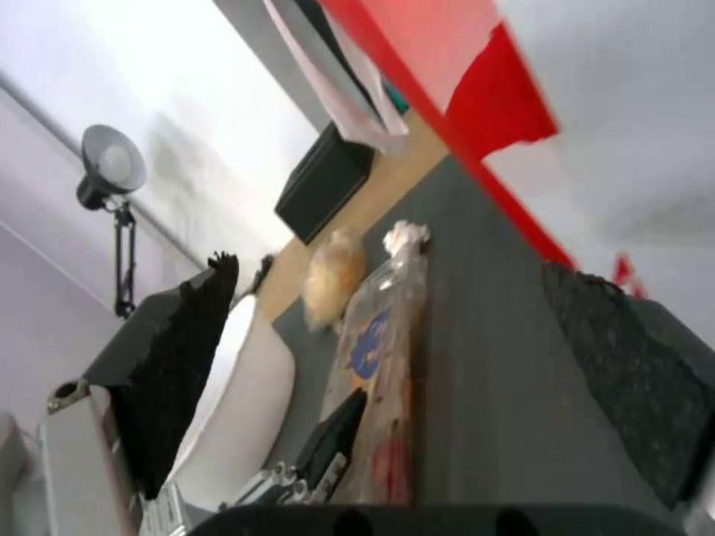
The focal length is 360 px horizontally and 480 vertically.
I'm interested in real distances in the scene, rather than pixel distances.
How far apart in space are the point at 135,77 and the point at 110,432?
0.982m

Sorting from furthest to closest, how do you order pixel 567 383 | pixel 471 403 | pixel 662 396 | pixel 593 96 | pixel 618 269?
pixel 471 403 > pixel 567 383 > pixel 618 269 > pixel 593 96 > pixel 662 396

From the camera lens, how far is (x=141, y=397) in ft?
0.258

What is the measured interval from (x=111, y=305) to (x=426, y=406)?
1.359 m

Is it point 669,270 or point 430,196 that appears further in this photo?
point 430,196

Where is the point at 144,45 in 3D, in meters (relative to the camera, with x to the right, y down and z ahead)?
(-0.481, -0.377, 0.802)

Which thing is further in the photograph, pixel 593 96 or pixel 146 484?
pixel 593 96

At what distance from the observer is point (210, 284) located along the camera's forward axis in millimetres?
110

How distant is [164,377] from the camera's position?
8.7 centimetres

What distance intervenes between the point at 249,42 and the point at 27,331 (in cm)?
96.9

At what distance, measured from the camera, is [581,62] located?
102 millimetres

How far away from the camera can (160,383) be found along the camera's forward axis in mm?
85

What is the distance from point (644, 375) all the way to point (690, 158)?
5.8 cm

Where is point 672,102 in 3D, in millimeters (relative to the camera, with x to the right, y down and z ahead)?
(86, -34, 98)

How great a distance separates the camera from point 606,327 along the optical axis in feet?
0.299

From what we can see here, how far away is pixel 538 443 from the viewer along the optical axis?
8.34 inches

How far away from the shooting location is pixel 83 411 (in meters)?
0.071

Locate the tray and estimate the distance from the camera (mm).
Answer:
[380,335], 341 mm
